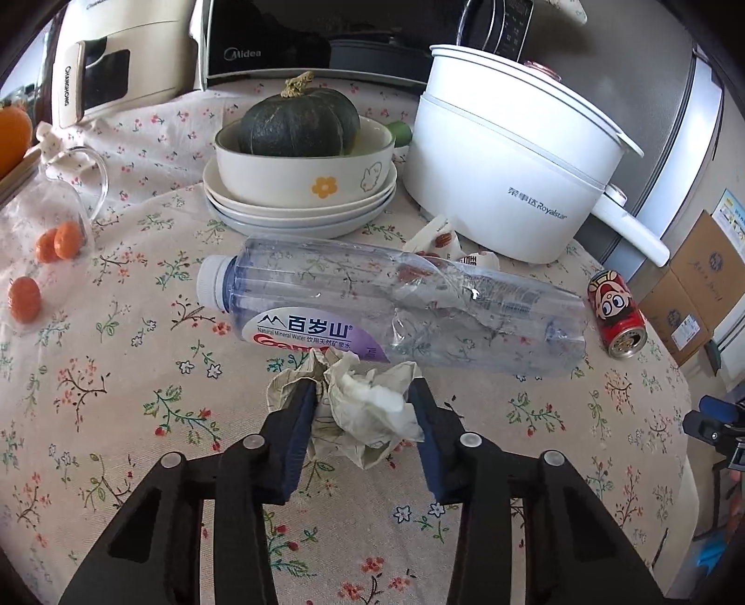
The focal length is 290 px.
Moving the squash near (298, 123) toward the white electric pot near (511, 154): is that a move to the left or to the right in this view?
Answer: Right.
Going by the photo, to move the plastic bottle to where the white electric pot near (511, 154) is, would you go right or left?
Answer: Right.
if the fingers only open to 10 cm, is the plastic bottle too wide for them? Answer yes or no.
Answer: No.
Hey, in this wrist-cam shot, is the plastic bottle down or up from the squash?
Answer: Down.
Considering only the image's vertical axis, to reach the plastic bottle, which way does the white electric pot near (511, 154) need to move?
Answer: Down.
